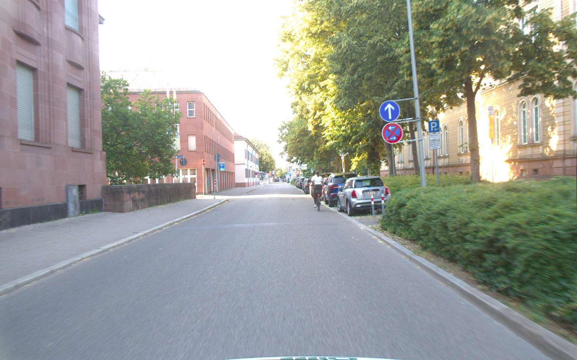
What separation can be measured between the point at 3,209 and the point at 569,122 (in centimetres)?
3123

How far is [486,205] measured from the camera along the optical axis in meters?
7.79

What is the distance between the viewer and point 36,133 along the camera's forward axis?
15759 millimetres

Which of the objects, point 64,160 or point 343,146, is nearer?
point 64,160

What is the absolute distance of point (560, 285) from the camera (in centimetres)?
513

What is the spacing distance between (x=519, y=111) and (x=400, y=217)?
30561 mm

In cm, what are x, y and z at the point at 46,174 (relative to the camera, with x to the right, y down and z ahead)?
(-794, -8, 1563)

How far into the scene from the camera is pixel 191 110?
4623cm

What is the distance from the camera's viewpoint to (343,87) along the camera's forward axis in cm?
2281

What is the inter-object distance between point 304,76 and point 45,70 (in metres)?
19.8

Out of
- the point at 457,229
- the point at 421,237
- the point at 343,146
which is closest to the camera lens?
the point at 457,229

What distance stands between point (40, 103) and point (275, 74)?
24657 millimetres

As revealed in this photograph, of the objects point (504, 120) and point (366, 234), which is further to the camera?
point (504, 120)

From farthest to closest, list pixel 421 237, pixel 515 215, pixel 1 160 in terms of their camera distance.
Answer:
pixel 1 160 > pixel 421 237 > pixel 515 215

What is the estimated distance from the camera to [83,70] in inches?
755

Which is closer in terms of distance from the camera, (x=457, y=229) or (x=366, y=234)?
(x=457, y=229)

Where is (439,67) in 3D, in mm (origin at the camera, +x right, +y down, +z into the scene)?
(4408, -3158, 14641)

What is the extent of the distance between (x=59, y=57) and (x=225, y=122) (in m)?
51.7

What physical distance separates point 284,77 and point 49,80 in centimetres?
2553

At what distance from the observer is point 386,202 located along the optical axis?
1505 cm

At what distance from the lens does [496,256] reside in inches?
251

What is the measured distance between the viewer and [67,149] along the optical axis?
17260mm

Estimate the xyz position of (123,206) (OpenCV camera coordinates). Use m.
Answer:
(-7.12, 1.17, 20.39)
